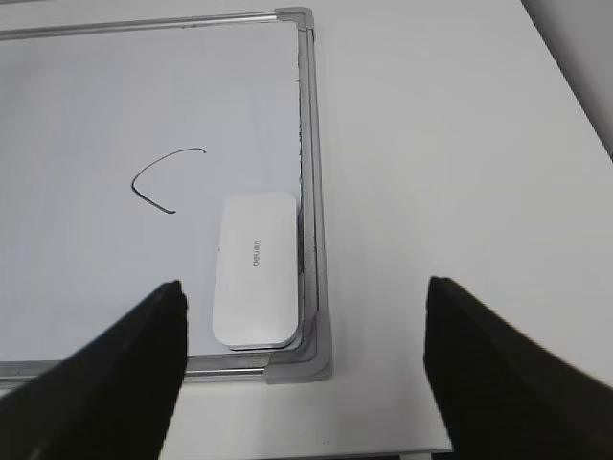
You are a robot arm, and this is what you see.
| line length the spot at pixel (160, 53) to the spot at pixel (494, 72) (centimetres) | 38.2 |
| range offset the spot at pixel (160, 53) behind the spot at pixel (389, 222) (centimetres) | 15.5 |
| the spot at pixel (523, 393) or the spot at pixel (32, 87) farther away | spot at pixel (32, 87) |
